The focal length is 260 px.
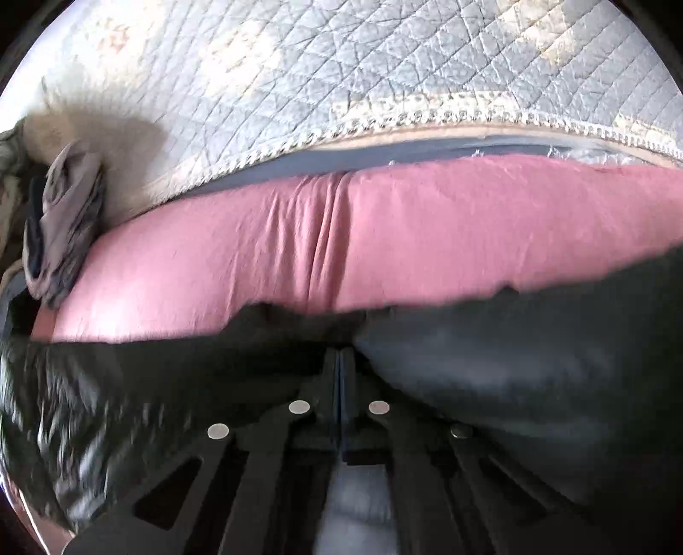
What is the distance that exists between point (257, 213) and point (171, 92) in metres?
0.215

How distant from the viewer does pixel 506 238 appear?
0.412 ft

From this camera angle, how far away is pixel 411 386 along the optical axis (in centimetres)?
8.9

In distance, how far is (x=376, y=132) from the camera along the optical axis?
7.06 inches

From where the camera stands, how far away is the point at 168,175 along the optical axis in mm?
238

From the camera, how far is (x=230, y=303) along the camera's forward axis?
0.544ft

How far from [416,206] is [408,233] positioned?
0.021 m

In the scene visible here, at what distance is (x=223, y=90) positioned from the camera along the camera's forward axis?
19.1 cm

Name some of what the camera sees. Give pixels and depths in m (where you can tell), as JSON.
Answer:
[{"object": "pink sheet", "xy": [384, 239], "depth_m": 0.157}, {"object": "crumpled grey garment", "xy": [64, 214]}, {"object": "pale quilted bedspread", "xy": [342, 64], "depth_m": 0.166}, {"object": "jacket", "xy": [512, 384]}]

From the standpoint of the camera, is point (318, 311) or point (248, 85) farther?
point (248, 85)

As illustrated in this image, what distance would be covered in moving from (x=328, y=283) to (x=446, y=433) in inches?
4.37

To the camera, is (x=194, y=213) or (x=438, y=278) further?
(x=194, y=213)

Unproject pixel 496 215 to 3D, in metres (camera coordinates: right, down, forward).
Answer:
(0.093, -0.043, 0.134)

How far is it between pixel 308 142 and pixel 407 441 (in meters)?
0.214

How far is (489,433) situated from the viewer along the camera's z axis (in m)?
0.063

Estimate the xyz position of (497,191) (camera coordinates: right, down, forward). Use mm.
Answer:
(103, -63, 142)

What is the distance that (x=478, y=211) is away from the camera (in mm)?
140

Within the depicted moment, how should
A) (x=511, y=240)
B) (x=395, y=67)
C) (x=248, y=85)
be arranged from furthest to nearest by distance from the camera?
(x=248, y=85), (x=395, y=67), (x=511, y=240)
